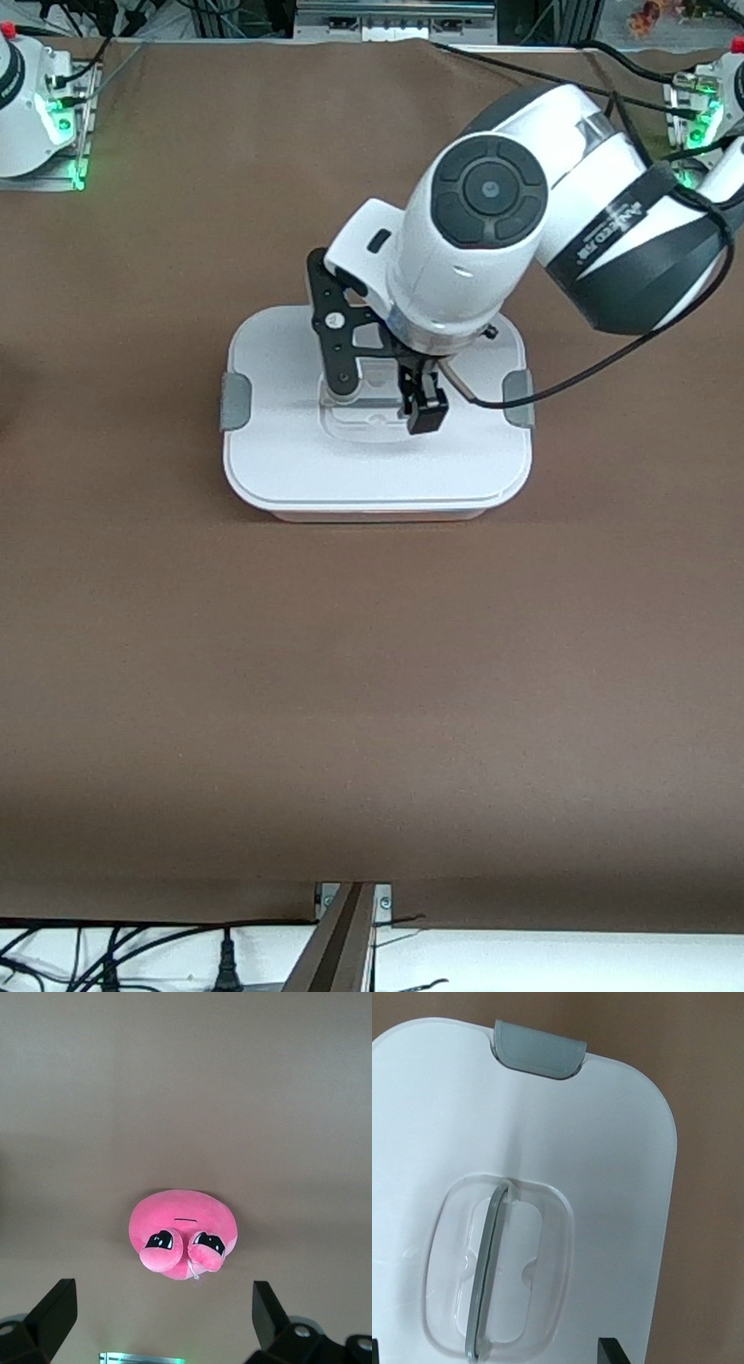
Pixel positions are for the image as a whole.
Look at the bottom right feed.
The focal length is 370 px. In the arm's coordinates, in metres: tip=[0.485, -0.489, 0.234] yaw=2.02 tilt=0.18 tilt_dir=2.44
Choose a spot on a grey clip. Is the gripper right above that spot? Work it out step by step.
Grey clip: pixel (540, 1048)
Going straight down, the gripper lands at: (475, 1298)
Gap right in the image ≈ 0.049 m
Gap up in the image ≈ 0.172 m
Image right, in the arm's axes = (cos(yaw), sin(yaw)) = (cos(2.02), sin(2.02)) = (-0.434, 0.901)
Image up, in the arm's axes = (-sin(yaw), cos(yaw)) = (-0.901, -0.434)
Move = gap right · image right + gap up · image up = 0.049 · (-0.434, 0.901) + 0.172 · (-0.901, -0.434) = (-0.176, -0.030) m
Goal = tip + move = (0.485, -0.489) + (-0.176, -0.030) = (0.309, -0.519) m
Distance to move = √((-0.176)² + (-0.030)²) = 0.179 m
Lined up (within 0.02 m)? 0.179 ≥ 0.02, so no
